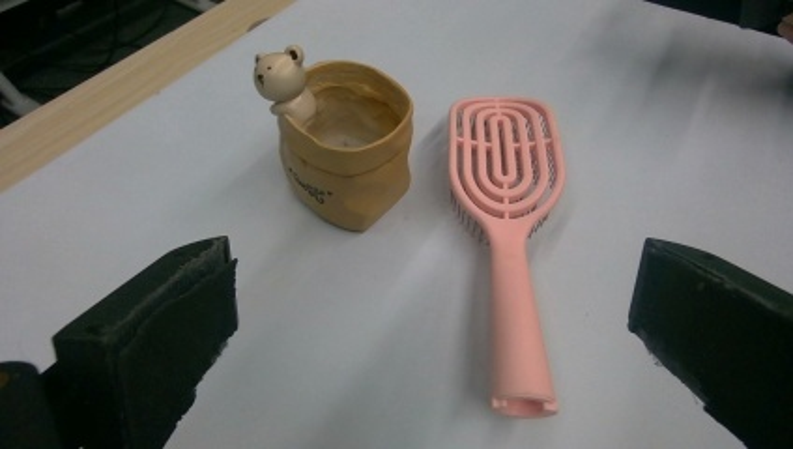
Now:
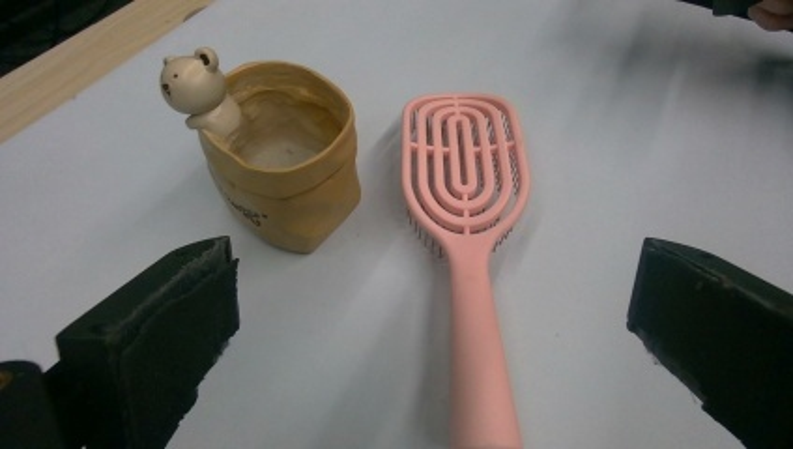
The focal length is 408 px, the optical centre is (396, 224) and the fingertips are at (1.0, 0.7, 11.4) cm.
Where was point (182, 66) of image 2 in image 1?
[274, 60]
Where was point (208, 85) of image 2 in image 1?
[294, 76]
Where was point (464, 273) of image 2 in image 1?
[503, 252]
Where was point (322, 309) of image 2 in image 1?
[373, 281]
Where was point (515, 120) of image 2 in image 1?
[552, 121]
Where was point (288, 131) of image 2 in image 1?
[347, 125]
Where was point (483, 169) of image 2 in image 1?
[522, 162]
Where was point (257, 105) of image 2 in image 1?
[324, 99]
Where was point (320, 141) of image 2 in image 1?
[376, 133]
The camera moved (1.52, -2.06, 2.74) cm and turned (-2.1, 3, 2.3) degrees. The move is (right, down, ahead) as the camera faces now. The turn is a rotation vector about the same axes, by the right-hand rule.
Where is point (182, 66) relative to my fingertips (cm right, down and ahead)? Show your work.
In image 1: (274, 60)
Lens distortion: small
With the camera's turn undone = (274, 60) rotated by (2.1, -3, -2.3) degrees = (241, 45)
Shift in x = 241 - 182 = 59 px
Pixels from centre = 241 - 396 = -155 px
Depth = (focal length * move right - pixels from centre * move ahead) / shift = (408 * 1.52 - (-155) * 2.74) / 59 = (620.16 - (-424.7)) / 59 = 1044.86 / 59 = 17.7 cm
Right of the camera = (x - centre x) * depth / focal length = (182 - 396) * 17.7 / 408 = -9.3 cm
Down from the camera = (y - centre y) * depth / focal length = (66 - 224) * 17.7 / 408 = -6.9 cm
From the fingertips = (right, down, depth) - fingertips = (-9.3, -6.9, 17.7) - (1.0, 0.7, 11.4) = (-10.3, -7.6, 6.3) cm
Between the fingers? no
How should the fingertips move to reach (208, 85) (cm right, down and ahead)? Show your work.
In image 1: (294, 76)
Lens distortion: small
With the camera's turn undone = (294, 76) rotated by (2.1, -3, -2.3) degrees = (263, 61)
Shift in x = 263 - 208 = 55 px
Pixels from centre = 263 - 396 = -133 px
Depth = (focal length * move right - pixels from centre * move ahead) / shift = (408 * 1.52 - (-133) * 2.74) / 55 = (620.16 - (-364.42)) / 55 = 984.58 / 55 = 17.9 cm
Right of the camera = (x - centre x) * depth / focal length = (208 - 396) * 17.9 / 408 = -8.2 cm
Down from the camera = (y - centre y) * depth / focal length = (85 - 224) * 17.9 / 408 = -6.1 cm
From the fingertips = (right, down, depth) - fingertips = (-8.2, -6.1, 17.9) - (1.0, 0.7, 11.4) = (-9.2, -6.8, 6.5) cm
Between the fingers? no
